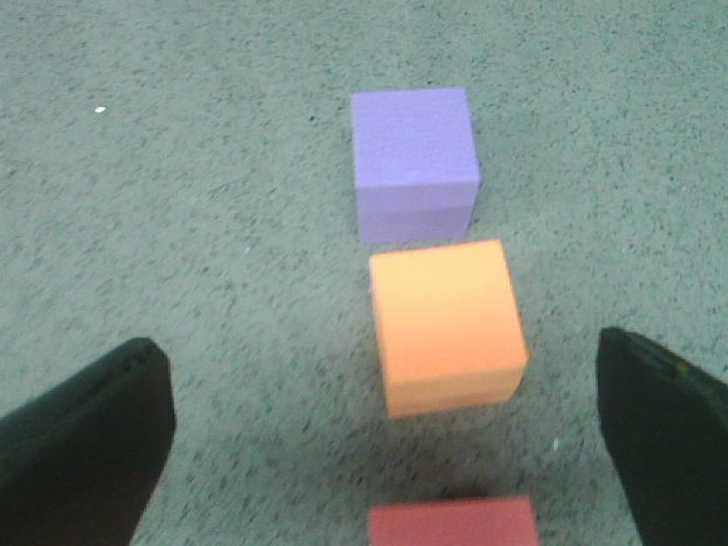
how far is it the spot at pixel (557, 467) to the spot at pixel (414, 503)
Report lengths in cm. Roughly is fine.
Somewhere around 7 centimetres.

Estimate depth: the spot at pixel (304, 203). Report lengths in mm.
358 millimetres, roughly.

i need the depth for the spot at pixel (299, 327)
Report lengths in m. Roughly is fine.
Around 0.33 metres.

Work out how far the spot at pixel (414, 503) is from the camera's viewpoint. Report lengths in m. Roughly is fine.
Looks like 0.29 metres.

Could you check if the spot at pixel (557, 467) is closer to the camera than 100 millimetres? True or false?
false

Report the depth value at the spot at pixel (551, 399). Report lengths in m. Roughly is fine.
Estimated at 0.30 metres.

